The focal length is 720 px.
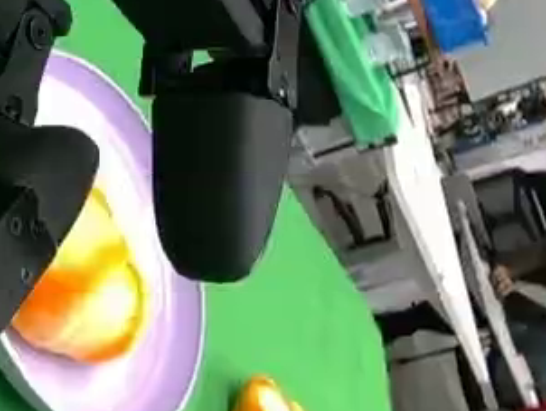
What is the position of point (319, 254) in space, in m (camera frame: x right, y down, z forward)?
(0.048, 0.051, 0.796)

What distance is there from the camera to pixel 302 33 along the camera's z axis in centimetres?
99.9

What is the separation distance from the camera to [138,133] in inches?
16.57

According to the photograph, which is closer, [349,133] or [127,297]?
[127,297]

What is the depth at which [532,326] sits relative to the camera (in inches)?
102.71

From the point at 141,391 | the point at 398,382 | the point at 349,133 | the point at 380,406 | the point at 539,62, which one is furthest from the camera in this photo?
the point at 398,382

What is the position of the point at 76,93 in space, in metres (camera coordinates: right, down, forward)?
(-0.109, -0.062, 0.386)

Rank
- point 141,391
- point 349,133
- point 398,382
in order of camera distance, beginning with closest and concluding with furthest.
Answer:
point 141,391 → point 349,133 → point 398,382

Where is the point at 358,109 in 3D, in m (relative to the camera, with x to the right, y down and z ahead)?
(0.123, -0.141, 1.045)

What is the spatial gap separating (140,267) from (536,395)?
2.59 metres

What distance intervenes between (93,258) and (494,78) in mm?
1204

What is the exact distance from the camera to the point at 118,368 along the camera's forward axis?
363 millimetres

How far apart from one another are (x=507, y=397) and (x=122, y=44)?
2567mm

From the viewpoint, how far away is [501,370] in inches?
106.28

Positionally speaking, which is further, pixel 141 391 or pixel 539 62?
pixel 539 62

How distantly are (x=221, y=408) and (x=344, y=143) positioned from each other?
683mm

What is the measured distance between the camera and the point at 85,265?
0.951 ft

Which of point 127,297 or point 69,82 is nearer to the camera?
point 127,297

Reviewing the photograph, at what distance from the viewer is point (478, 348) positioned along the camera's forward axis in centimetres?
149.5

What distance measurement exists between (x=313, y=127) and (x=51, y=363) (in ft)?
2.64

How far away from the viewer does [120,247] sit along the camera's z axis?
1.019 feet

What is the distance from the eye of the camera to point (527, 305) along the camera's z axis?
2582 millimetres

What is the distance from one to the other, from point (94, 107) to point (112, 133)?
0.02 meters
